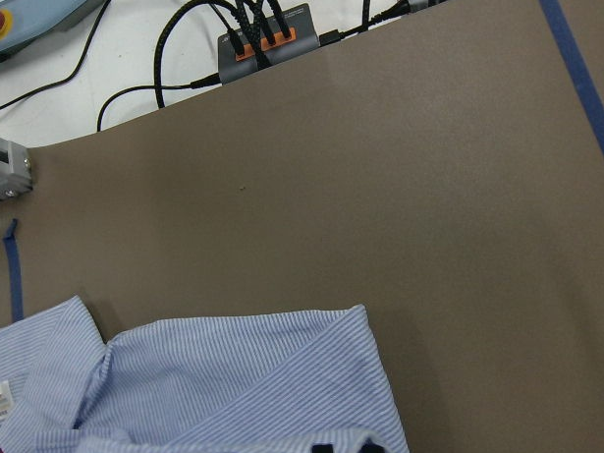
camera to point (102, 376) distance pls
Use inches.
11.6 inches
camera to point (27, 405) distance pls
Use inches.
12.2 inches
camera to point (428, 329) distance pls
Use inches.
10.1 inches
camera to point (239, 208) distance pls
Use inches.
11.9 inches
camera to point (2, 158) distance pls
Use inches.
12.7 inches
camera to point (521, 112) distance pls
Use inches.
10.6 inches
